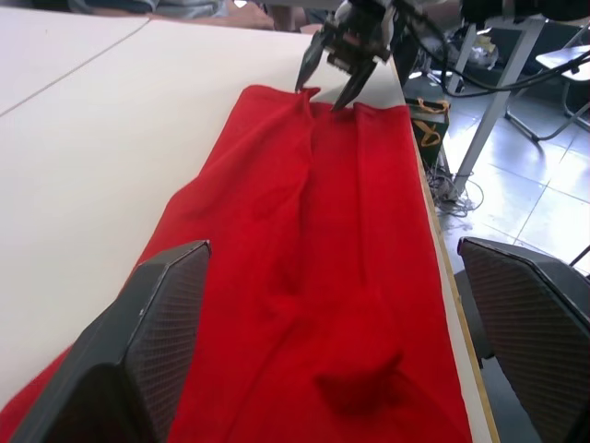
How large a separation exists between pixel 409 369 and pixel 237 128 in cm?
25.2

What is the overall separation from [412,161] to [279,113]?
135 mm

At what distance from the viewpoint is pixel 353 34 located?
0.341 metres

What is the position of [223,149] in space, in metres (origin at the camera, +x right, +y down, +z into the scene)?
(-0.060, -0.062, 0.306)

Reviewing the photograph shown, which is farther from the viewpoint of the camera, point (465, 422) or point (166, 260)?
point (465, 422)

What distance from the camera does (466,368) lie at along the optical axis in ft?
0.594

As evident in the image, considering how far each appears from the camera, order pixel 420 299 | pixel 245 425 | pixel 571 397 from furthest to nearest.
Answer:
pixel 420 299
pixel 245 425
pixel 571 397

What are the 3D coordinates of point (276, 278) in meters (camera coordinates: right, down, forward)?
(-0.010, 0.031, 0.204)

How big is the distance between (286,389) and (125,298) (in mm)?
111

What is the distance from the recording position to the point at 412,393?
0.526ft

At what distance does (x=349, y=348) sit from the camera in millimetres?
172

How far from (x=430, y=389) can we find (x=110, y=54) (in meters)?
0.555

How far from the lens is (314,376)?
0.160 m

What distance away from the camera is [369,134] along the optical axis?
34.7 centimetres

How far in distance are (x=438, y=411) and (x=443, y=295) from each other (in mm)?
73

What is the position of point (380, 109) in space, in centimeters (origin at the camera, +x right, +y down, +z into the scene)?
(9.2, -12.1, 38.5)

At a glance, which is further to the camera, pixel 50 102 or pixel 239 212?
pixel 50 102

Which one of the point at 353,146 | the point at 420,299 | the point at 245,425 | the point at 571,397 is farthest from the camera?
the point at 353,146

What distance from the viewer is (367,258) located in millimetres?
222

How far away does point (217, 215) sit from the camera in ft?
0.782

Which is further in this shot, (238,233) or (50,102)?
(50,102)

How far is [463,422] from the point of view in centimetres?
15.5

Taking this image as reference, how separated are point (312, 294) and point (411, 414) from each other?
75mm
